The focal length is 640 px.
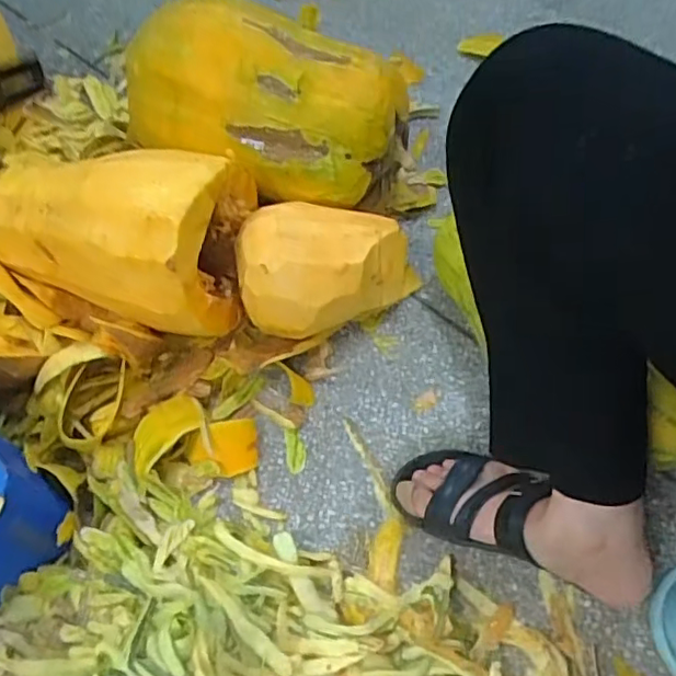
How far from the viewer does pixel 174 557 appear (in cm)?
59.5

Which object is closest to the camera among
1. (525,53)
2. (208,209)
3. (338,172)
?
(525,53)

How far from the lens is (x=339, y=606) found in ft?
1.881

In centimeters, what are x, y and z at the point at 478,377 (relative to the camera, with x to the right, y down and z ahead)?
(15.2, 4.3, 69.2)

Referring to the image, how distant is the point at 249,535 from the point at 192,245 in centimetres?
28.1

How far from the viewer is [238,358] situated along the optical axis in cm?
67.6

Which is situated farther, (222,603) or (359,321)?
(359,321)

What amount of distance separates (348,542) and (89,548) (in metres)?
0.241

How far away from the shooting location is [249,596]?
56.6 cm

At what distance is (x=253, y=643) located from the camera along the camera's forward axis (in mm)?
539

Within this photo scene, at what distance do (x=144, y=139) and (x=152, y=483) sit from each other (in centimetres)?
37.9

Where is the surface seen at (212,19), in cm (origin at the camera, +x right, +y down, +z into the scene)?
(-12.5, -31.6, 64.2)

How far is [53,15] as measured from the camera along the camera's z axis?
1015mm

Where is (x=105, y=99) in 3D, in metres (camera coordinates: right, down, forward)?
(-0.317, -0.326, 0.882)

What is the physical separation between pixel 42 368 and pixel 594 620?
1.918 feet

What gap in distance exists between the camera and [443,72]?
0.855 meters

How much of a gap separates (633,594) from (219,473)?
384mm

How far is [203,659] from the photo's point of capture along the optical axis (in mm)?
494

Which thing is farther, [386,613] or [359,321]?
[359,321]

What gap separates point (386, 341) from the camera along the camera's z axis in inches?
28.41

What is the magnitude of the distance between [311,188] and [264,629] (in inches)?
16.91

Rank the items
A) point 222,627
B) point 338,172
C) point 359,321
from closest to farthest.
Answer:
point 222,627, point 338,172, point 359,321

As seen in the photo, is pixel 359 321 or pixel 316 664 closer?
pixel 316 664
